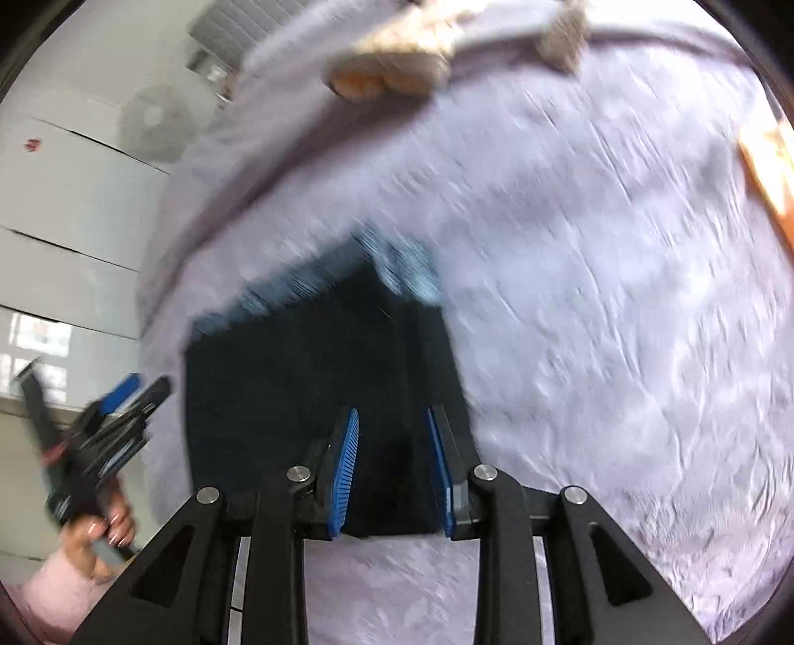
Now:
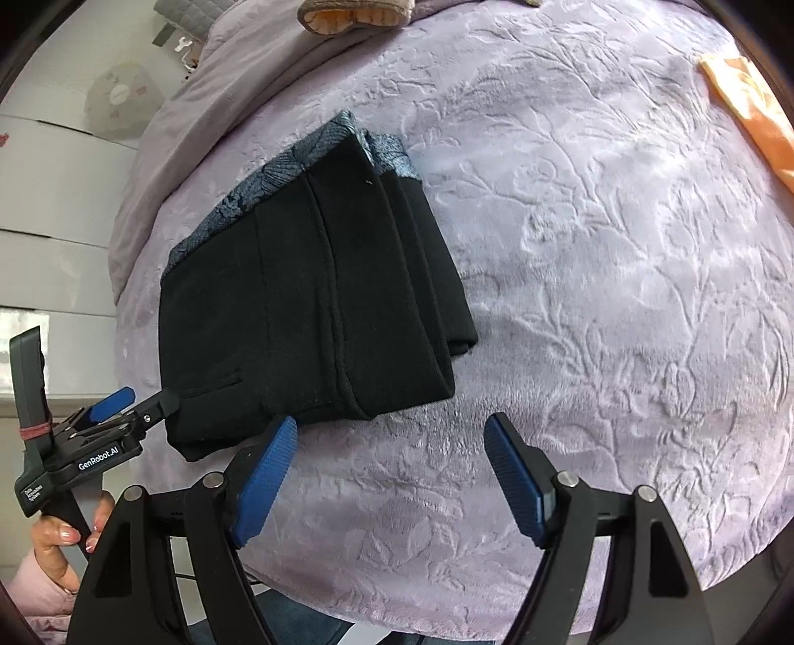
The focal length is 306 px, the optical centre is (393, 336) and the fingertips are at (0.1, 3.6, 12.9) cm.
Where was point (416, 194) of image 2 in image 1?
[434, 324]
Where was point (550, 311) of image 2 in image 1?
[552, 452]
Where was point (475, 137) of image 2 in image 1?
[504, 248]
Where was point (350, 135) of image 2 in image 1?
[371, 264]
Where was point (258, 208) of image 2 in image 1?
[281, 313]
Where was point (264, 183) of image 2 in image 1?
[289, 289]
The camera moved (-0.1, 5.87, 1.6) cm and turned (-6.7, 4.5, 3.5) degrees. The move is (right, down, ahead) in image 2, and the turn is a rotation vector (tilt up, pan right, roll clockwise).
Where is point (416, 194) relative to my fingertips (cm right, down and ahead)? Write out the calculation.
Same point in image 1: (434, 324)
Lens distortion: too large to triangulate
Estimated depth ≈ 17.9 cm
Right of the camera ≈ 1.4 cm
Down from the camera ≈ -9.1 cm
From the fingertips = (right, down, depth) - fingertips = (1.4, -9.1, 17.9) - (0.1, 3.6, 12.9) = (1.3, -12.7, 5.0) cm
Between the fingers? no
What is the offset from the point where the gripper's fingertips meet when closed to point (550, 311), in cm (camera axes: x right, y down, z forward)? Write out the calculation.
Same point in image 1: (552, 452)
Lens distortion: too large to triangulate
Estimated depth ≈ 15.5 cm
Right of the camera ≈ 8.8 cm
Down from the camera ≈ -1.4 cm
From the fingertips = (right, down, depth) - fingertips = (8.8, -1.4, 15.5) - (0.1, 3.6, 12.9) = (8.7, -5.0, 2.6) cm
Between the fingers? no
